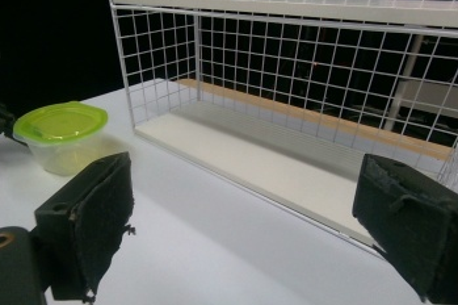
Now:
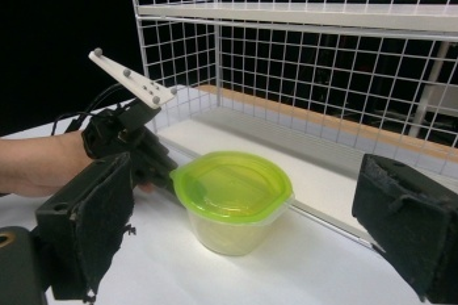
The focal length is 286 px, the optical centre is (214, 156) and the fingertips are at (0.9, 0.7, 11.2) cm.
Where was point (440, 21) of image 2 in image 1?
[418, 14]
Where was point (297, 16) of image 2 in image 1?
[277, 7]
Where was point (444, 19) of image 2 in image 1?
[422, 11]
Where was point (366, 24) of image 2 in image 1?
[346, 16]
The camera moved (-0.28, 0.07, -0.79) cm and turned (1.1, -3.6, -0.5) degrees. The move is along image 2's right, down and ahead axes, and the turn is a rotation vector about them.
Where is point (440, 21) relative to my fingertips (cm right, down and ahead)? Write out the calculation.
In image 1: (418, 14)
Lens distortion: small
Without the rotation = (418, 14) rotated by (-1.1, 3.6, 0.5) degrees = (446, 16)
Shift in x = 446 - 440 = 6 px, too small to triangulate
Depth by eye ≈ 17.5 cm
Right of the camera = (x - centre x) × depth / focal length = (440 - 214) × 17.5 / 286 = 13.8 cm
Down from the camera = (y - centre y) × depth / focal length = (21 - 156) × 17.5 / 286 = -8.3 cm
Offset = (right, down, depth) - fingertips = (13.8, -8.3, 17.5) - (0.9, 0.7, 11.2) = (12.9, -9.0, 6.3) cm
Between the fingers? no
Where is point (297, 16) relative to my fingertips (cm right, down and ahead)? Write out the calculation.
In image 1: (277, 7)
Lens distortion: small
Without the rotation = (277, 7) rotated by (-1.1, 3.6, 0.5) degrees = (297, 12)
Shift in y = 12 - 16 = -4 px, too small to triangulate
Depth by eye ≈ 23.9 cm
Right of the camera = (x - centre x) × depth / focal length = (297 - 214) × 23.9 / 286 = 6.9 cm
Down from the camera = (y - centre y) × depth / focal length = (16 - 156) × 23.9 / 286 = -11.7 cm
Offset = (right, down, depth) - fingertips = (6.9, -11.7, 23.9) - (0.9, 0.7, 11.2) = (6.0, -12.4, 12.7) cm
Between the fingers? no
